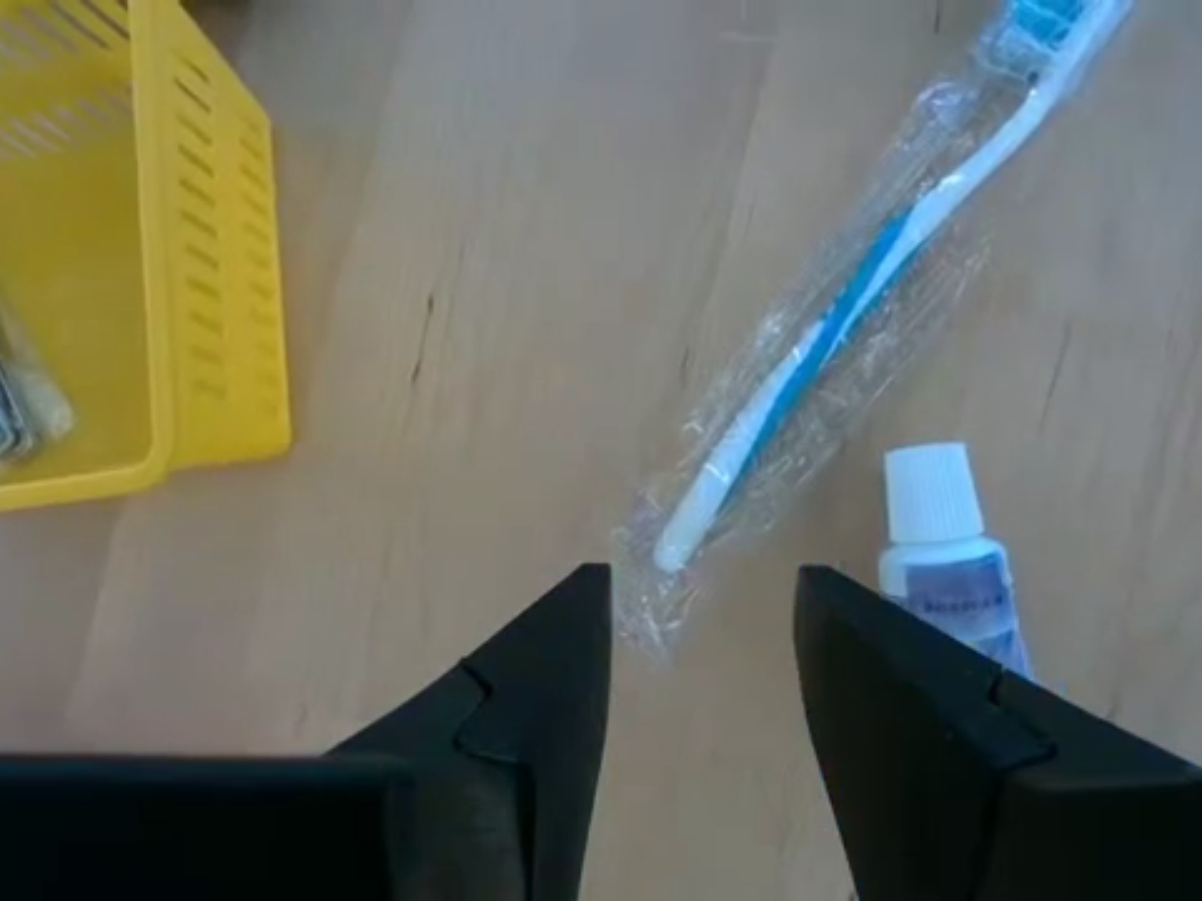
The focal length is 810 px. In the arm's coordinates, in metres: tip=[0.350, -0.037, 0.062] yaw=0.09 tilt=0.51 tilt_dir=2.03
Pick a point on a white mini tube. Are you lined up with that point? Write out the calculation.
White mini tube: pixel (950, 541)
Where the gripper would land: (736, 585)
Error right in the picture ≈ 0.043 m
Error up in the picture ≈ 0.009 m
Picture right, in the arm's axes = (cos(yaw), sin(yaw)) = (cos(0.09), sin(0.09)) = (0.996, 0.090)
Picture up, in the arm's axes = (-sin(yaw), cos(yaw)) = (-0.090, 0.996)
Move = error right * picture right + error up * picture up = 0.043 * (0.996, 0.090) + 0.009 * (-0.090, 0.996) = (0.042, 0.013) m
Goal = tip + move = (0.350, -0.037) + (0.042, 0.013) = (0.392, -0.024) m
Distance to move = sqrt(0.042^2 + 0.013^2) = 0.044 m
Lined up (within 0.02 m)? 0.044 >= 0.02, so no
